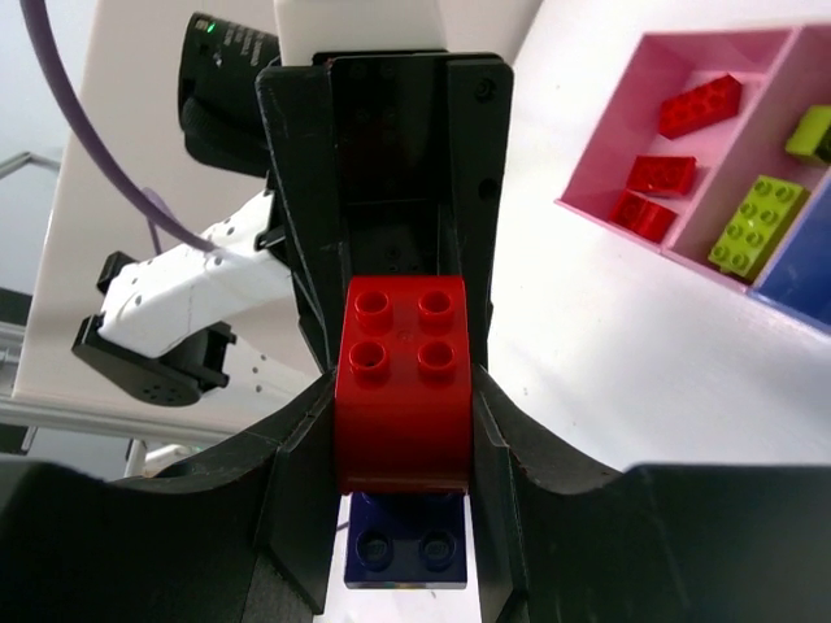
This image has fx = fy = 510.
**I need the length of the red lego located at x=403, y=390. Answer in millimetres. Digits only.**
53

**How wide is the red lego located at x=403, y=390, so I know how far to open the claw, in millimetres? Digits only.**
30

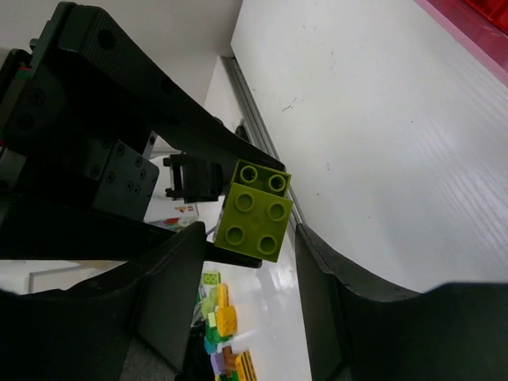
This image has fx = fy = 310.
**How wide is the green brick located at x=251, y=230, so I know how far to open the claw, in millimetres? Digits only.**
31

